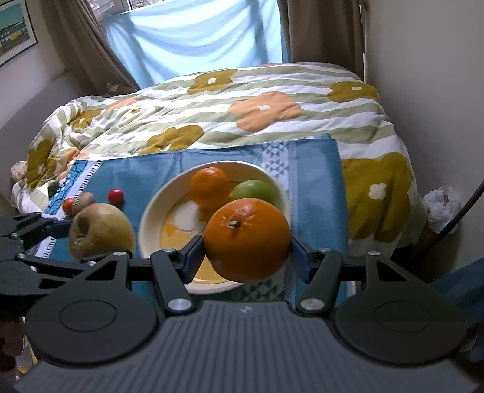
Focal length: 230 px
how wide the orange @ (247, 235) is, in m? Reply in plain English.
A grasp on the orange @ (247, 235) requires a jaw opening of about 0.050 metres.
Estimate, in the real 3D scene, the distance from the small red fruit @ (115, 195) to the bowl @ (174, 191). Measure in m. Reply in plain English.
Taking depth into account, the small red fruit @ (115, 195) and the bowl @ (174, 191) are 0.130 metres apart.
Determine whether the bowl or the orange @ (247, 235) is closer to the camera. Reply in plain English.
In the depth comparison of the bowl and the orange @ (247, 235), the closer one is the orange.
